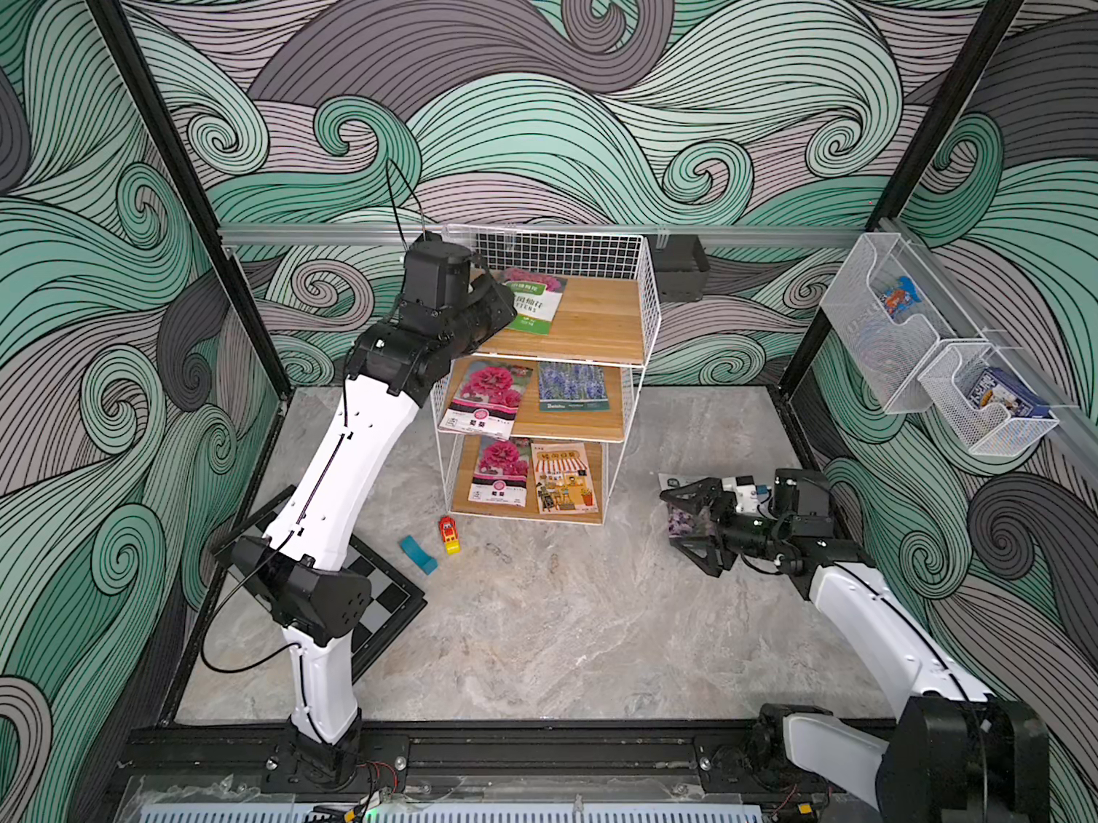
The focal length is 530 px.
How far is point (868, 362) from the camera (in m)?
0.858
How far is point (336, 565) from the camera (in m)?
0.488
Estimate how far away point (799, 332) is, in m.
1.170
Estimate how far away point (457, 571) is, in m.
0.948
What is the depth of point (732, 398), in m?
1.232
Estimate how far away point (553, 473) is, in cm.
106.9
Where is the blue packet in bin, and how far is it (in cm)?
(989, 384), 68.7 cm
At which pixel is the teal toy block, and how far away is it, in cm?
(407, 543), 97.7 cm
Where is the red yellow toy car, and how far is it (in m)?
(448, 526), 0.978 m
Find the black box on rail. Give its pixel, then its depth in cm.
(681, 267), 97.5 cm
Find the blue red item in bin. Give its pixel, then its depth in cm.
(904, 295), 84.1 cm
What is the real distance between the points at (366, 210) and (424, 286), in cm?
53.8
